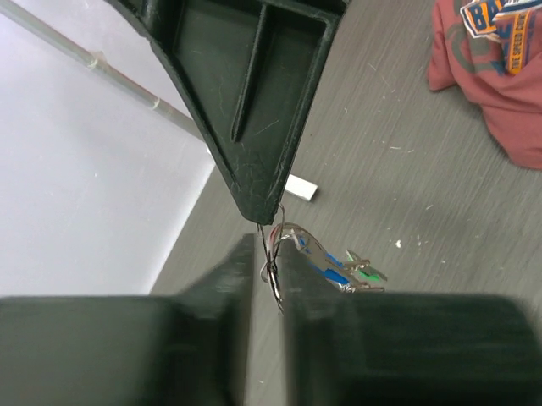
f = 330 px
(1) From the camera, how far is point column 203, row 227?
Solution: Somewhere near 778 millimetres.
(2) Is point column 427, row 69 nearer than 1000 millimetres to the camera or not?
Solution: Yes.
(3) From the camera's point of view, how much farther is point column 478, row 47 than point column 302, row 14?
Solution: 318 millimetres.
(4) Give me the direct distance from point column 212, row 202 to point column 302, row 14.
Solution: Best guess: 699 millimetres.
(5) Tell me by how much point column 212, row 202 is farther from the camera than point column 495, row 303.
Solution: That's about 748 millimetres.
